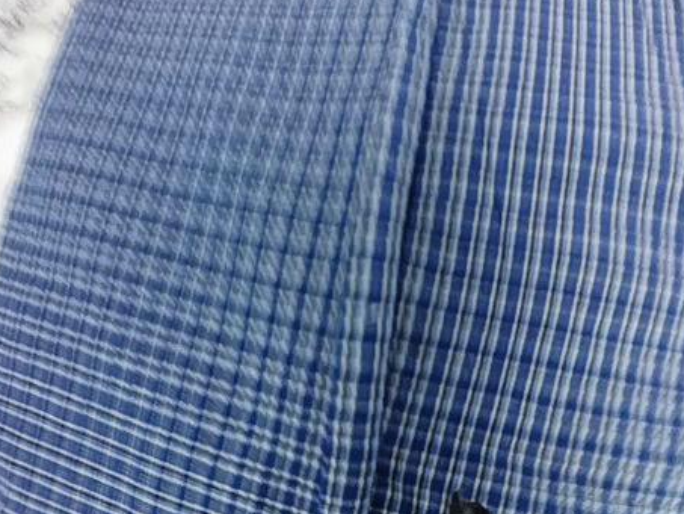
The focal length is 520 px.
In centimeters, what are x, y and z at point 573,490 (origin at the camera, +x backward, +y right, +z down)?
(-11.2, 5.8, 5.7)

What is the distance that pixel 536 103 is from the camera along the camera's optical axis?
0.127 meters

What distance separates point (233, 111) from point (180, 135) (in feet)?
0.060

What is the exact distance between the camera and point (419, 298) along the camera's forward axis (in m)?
0.128

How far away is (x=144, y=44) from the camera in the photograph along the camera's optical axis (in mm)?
159

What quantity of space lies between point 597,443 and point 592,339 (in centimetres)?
2.6

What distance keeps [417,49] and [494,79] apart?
2.3cm

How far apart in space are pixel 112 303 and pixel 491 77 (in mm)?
127

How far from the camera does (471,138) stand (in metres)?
0.130

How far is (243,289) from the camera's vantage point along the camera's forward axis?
13.8 cm

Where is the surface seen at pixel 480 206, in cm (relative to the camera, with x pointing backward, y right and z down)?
(-12.7, 3.5, -1.3)

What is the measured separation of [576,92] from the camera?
0.124m

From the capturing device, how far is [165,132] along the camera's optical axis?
5.96 inches

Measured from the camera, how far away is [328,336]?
131mm

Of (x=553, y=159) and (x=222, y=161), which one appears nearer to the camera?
(x=553, y=159)

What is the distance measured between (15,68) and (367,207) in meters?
0.169

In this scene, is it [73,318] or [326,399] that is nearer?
[326,399]

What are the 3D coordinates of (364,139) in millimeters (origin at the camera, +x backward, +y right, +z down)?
(-136, 6, -31)

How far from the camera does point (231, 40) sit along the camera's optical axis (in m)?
0.151

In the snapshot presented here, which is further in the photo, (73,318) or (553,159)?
(73,318)

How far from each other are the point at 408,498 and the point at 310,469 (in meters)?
0.026
